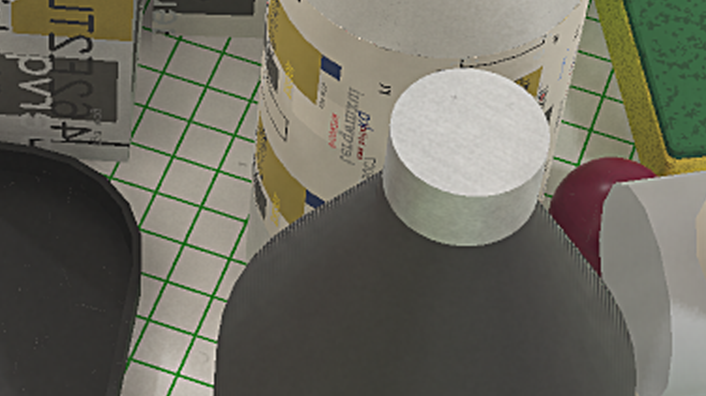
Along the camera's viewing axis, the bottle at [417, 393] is 54.9cm out.
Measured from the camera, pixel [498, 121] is 52.8cm away.
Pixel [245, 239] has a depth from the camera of 88.8cm.
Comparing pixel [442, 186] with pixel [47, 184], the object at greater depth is pixel [47, 184].
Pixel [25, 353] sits 85.3cm from the camera.
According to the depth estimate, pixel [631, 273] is 75.8cm from the camera.
